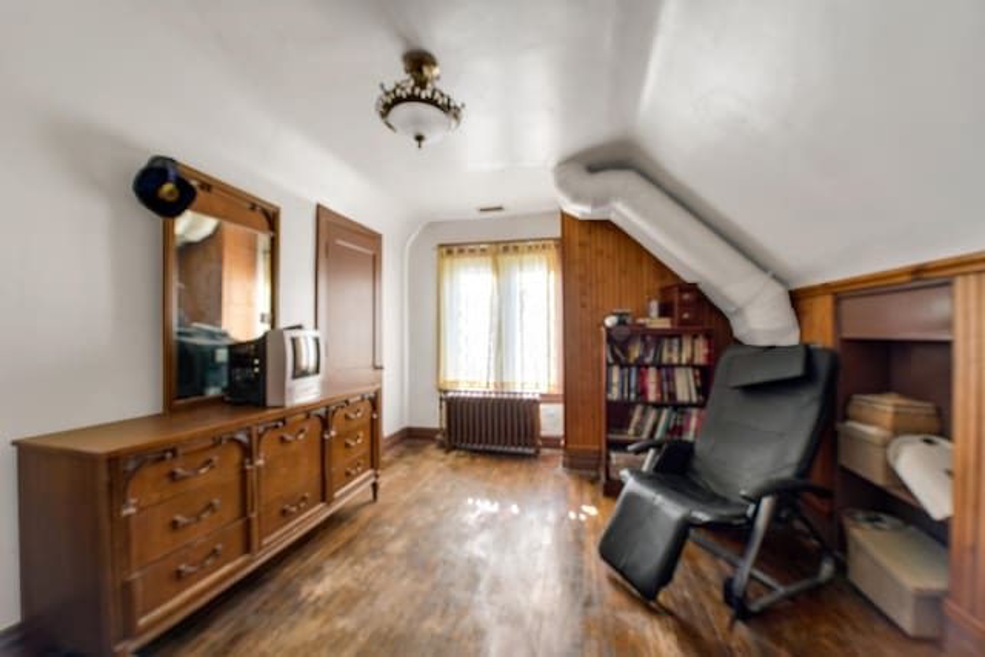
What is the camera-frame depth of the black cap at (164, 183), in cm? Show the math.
Opposite edges: (143, 165), (188, 209)
True span parallel to the image plane ≈ 29.0 cm
Apparent span = sqrt((188 - 143)^2 + (209 - 165)^2) = 63 px
Focal length ≈ 390 px
Depth = focal length * true span / apparent span = 390 * 29.0 / 63 = 179.5 cm
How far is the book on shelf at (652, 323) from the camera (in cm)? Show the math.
Opposite edges: (635, 323), (672, 323)
True span parallel to the image plane ≈ 29.8 cm
Apparent span = 672 - 635 = 37 px
Depth = focal length * true span / apparent span = 390 * 29.8 / 37 = 314.1 cm
